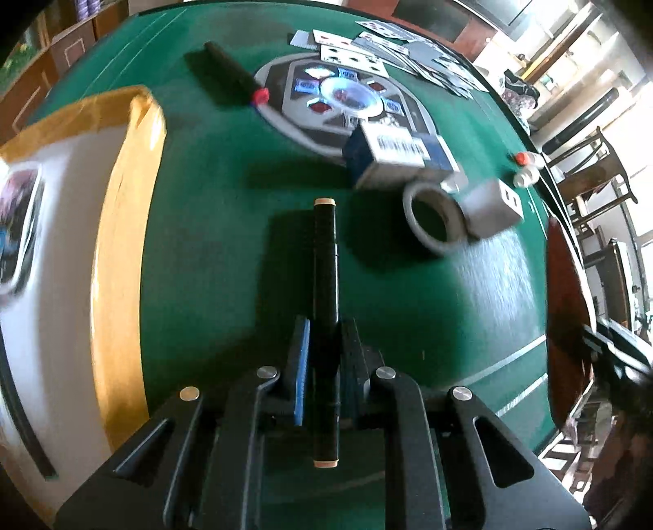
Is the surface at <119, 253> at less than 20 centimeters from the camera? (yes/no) Yes.
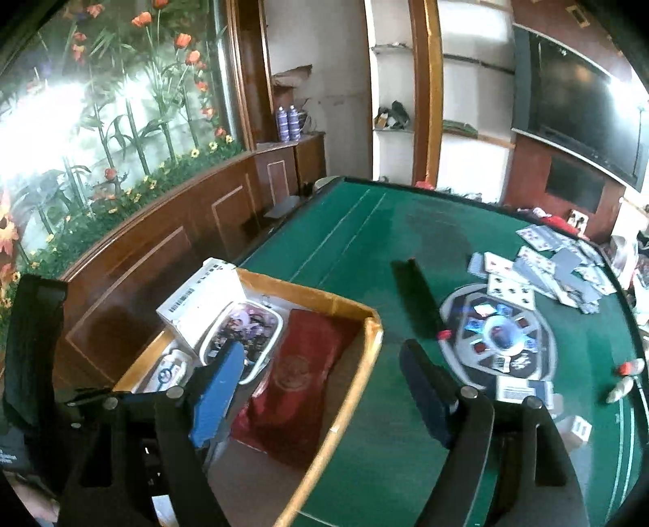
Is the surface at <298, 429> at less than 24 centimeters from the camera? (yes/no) Yes.
